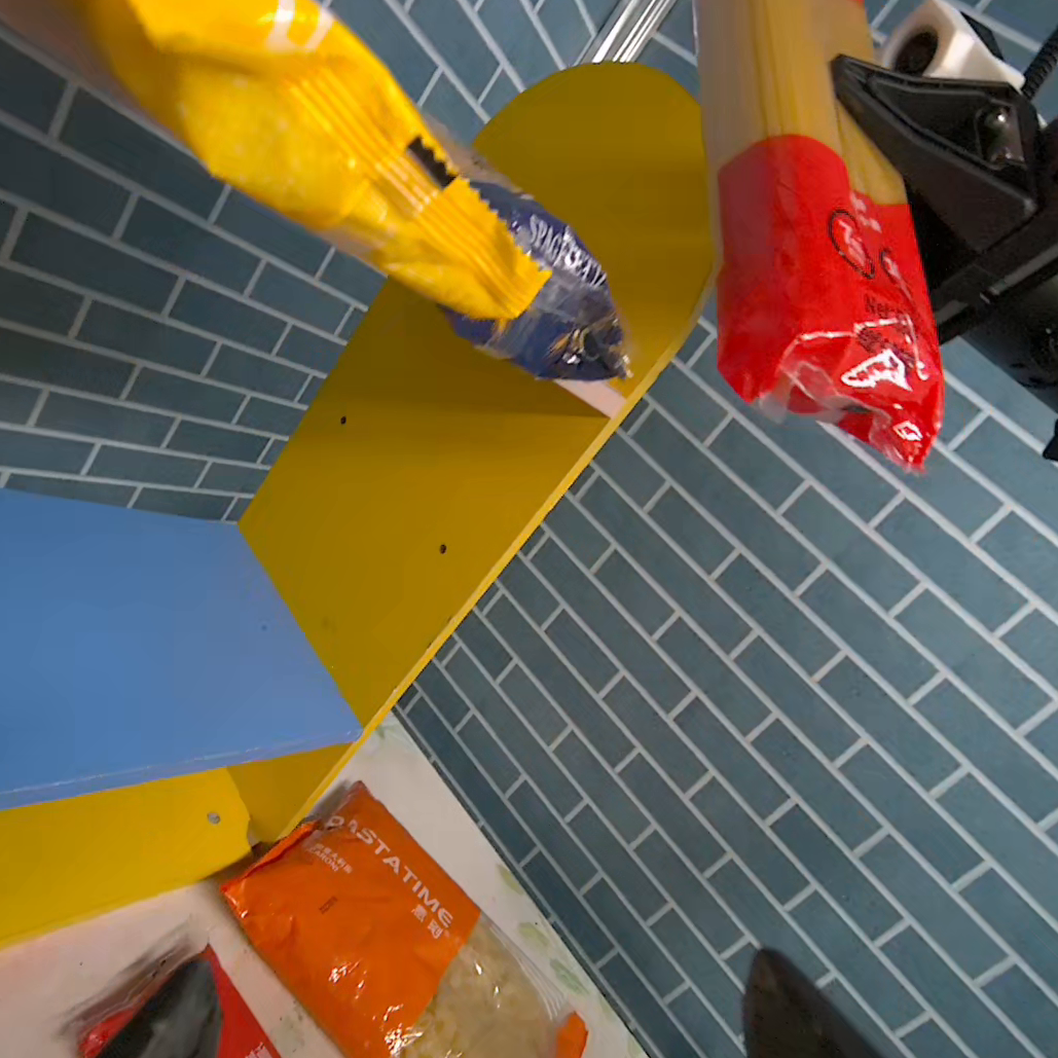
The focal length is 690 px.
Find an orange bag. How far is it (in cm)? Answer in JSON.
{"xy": [465, 1042], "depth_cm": 48.2}
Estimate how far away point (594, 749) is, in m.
0.736
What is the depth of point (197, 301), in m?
0.587
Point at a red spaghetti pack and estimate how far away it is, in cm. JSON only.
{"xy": [828, 348], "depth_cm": 19.5}
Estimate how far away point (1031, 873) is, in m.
0.563
